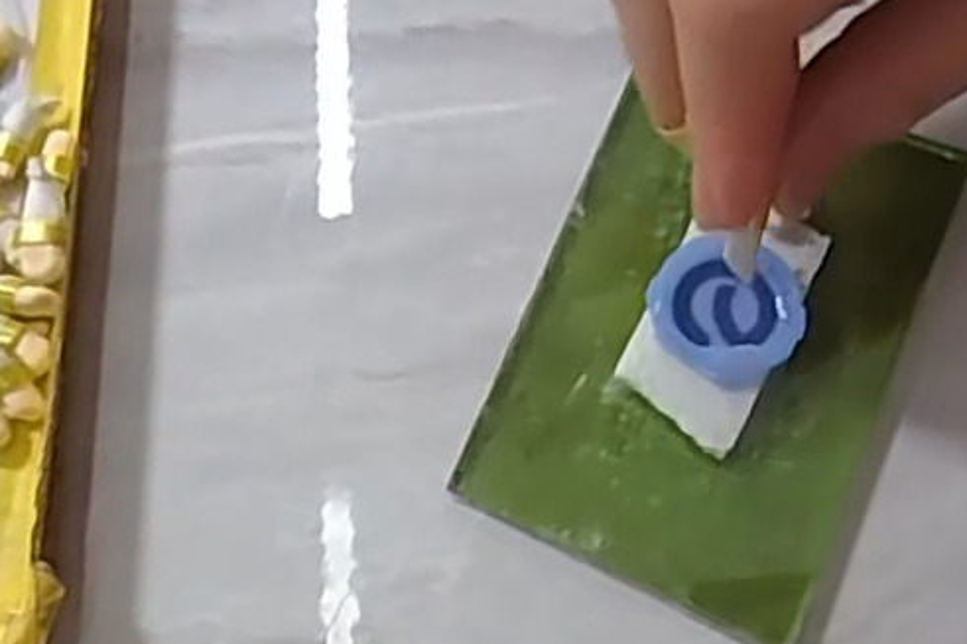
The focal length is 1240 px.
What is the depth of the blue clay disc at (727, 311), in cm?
22.1
